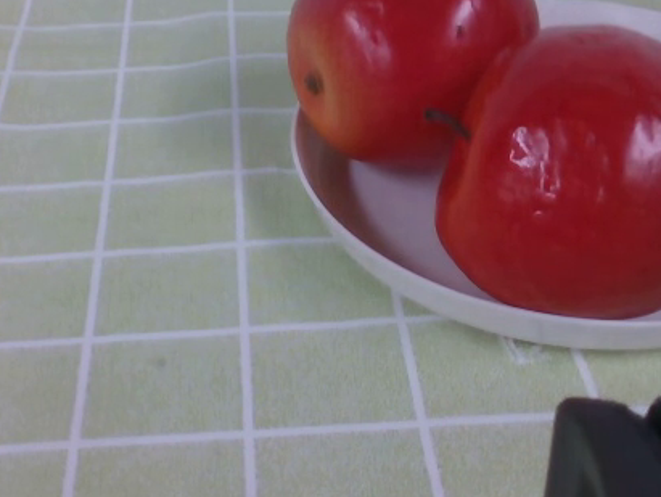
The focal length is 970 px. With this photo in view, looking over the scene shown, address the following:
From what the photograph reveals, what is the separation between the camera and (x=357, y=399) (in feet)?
0.901

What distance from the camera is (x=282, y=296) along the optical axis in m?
0.306

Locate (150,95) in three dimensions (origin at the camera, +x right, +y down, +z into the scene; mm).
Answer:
(-74, -63, 395)

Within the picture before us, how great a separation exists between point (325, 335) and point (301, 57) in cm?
9.6

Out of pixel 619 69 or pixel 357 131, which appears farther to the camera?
pixel 357 131

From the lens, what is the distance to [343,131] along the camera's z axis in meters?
0.320

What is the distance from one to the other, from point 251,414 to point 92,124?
0.162 metres

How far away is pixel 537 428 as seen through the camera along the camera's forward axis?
267 mm

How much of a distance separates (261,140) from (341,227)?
0.086 meters

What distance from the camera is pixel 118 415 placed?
0.270m

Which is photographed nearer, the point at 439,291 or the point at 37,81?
the point at 439,291

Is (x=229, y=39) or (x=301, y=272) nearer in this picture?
(x=301, y=272)

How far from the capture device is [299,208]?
339mm

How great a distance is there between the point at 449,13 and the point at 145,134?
13.6 cm

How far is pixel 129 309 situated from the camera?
0.991 feet

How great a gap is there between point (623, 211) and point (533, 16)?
0.287 ft

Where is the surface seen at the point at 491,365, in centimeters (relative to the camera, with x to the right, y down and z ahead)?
(4.6, 3.4, 28.4)

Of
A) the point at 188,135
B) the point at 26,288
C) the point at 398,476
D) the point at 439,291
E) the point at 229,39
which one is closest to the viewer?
the point at 398,476

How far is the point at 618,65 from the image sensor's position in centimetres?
26.1

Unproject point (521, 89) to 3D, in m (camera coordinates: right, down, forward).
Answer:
(0.050, -0.042, 0.263)

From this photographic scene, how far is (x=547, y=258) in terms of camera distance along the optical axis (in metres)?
0.259

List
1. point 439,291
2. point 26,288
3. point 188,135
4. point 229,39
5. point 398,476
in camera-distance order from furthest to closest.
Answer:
1. point 229,39
2. point 188,135
3. point 26,288
4. point 439,291
5. point 398,476
